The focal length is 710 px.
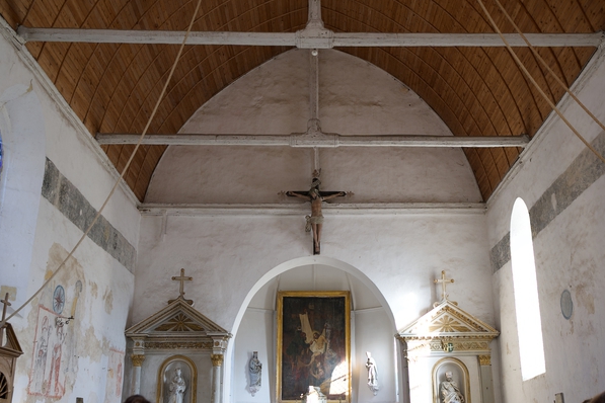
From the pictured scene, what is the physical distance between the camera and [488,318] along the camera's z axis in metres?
13.6

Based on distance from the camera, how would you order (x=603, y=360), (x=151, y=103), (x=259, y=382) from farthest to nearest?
(x=259, y=382)
(x=151, y=103)
(x=603, y=360)

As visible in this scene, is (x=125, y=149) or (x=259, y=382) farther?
(x=259, y=382)

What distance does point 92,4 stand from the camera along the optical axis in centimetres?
986

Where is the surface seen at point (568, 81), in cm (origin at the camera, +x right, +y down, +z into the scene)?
(375, -169, 995)

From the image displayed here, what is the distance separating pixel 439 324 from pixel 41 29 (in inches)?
341

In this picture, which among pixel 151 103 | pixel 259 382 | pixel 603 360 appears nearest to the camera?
pixel 603 360

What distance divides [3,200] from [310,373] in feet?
28.3

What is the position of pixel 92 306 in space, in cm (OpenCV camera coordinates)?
(-336, 169, 1151)

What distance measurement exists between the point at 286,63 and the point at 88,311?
6.83m

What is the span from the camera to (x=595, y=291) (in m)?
9.02

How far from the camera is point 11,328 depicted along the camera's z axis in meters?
7.50

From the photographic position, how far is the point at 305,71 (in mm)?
15161

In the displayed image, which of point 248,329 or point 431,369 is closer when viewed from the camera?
point 431,369

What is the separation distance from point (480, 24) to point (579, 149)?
2.74 m

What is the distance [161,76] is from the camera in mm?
12684

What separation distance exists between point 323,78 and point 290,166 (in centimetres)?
200

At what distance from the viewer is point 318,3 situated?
9.59 meters

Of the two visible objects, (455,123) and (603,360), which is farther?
(455,123)

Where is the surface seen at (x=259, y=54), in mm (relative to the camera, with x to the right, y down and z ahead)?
(-880, -3084, 15030)

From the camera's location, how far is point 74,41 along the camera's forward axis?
8897 mm

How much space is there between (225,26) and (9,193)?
5357 mm

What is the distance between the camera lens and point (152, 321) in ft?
44.1
